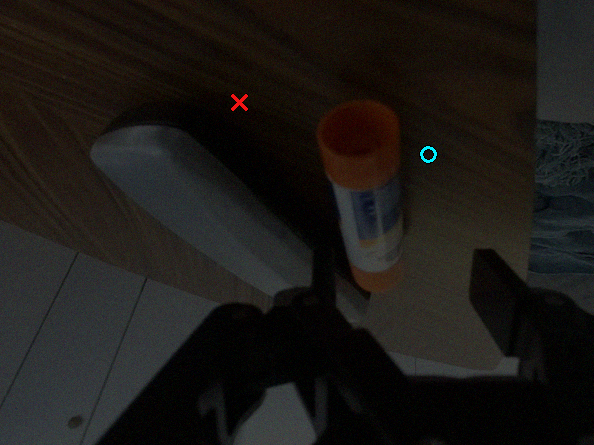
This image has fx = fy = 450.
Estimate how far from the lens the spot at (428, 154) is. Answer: 16.6 centimetres
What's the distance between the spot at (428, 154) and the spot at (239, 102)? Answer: 7.2 centimetres
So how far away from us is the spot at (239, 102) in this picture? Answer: 16.6 centimetres
